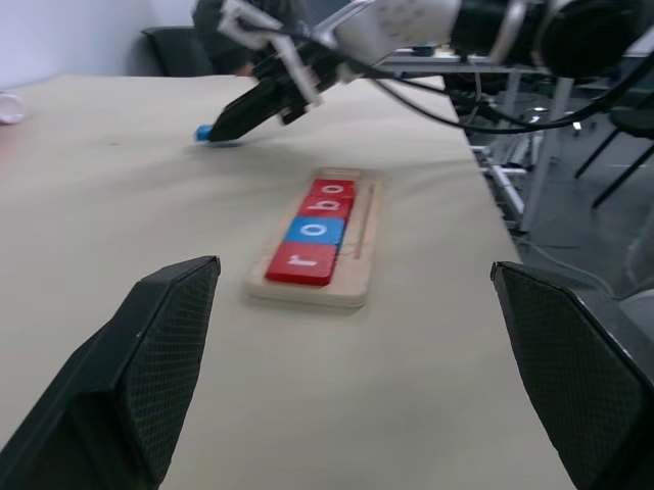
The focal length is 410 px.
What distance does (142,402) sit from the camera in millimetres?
60

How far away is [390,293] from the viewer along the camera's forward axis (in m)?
0.20

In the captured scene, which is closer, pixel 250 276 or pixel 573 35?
pixel 250 276

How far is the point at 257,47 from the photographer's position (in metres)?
0.32

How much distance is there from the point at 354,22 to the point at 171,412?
12.68 inches

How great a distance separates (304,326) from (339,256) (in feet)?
0.15

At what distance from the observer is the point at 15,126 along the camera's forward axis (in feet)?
1.55

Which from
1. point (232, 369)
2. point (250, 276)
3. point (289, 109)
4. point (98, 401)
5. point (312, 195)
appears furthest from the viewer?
point (289, 109)

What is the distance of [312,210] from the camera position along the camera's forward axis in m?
0.24

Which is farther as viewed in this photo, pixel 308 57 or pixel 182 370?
pixel 308 57

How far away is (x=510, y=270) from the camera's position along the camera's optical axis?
9.3 cm

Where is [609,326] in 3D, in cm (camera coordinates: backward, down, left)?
(-6.3, 1.2, -4.5)

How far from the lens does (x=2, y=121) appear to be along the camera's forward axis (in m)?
0.46

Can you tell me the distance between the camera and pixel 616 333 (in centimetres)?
6.2

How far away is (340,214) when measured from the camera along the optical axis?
0.789 feet

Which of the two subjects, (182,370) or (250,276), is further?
(250,276)

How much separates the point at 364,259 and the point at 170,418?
145 mm

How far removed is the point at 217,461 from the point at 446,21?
340 millimetres

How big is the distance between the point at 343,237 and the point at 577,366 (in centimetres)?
16.4

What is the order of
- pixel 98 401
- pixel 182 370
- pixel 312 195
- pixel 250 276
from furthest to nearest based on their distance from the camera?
1. pixel 312 195
2. pixel 250 276
3. pixel 182 370
4. pixel 98 401

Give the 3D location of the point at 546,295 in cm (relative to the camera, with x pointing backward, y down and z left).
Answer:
(-7.6, 0.9, -4.2)

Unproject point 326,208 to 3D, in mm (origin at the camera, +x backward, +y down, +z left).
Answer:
(-247, -25, 0)

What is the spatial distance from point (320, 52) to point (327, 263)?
8.11 inches
